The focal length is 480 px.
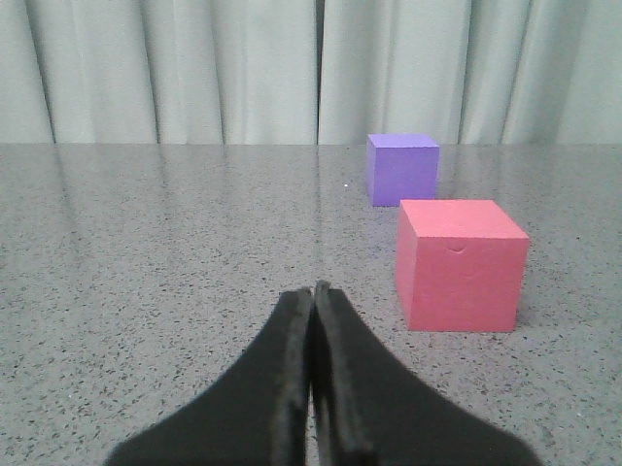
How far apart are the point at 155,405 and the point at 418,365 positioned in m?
0.131

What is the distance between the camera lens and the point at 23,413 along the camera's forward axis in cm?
22.1

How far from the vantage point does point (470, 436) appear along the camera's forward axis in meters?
0.062

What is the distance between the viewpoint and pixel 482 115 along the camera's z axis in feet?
2.307

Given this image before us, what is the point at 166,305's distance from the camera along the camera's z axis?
306 mm

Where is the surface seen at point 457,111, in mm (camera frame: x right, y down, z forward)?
(213, -147, 700)

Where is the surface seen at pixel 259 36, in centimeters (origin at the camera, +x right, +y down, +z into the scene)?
(-7.6, -25.0, 68.4)

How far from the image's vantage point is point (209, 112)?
0.714 metres

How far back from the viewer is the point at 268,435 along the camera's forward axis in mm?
62

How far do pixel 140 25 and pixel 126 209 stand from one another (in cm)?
33.4

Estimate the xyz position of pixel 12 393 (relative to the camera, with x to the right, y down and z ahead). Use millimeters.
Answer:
(-145, 88, 232)

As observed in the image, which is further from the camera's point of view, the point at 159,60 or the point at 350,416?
the point at 159,60

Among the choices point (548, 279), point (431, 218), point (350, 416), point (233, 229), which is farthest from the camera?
point (233, 229)

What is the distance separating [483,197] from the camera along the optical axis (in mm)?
497

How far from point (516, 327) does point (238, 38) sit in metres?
0.564

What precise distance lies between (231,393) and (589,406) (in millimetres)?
216

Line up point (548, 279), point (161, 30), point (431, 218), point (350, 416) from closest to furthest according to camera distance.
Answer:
point (350, 416), point (431, 218), point (548, 279), point (161, 30)

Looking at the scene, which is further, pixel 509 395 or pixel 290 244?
pixel 290 244

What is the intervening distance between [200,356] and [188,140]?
52.3 centimetres

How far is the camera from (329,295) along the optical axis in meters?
0.113

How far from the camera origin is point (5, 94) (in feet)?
2.278

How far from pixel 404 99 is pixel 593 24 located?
27.5 centimetres

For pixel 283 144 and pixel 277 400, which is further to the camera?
pixel 283 144
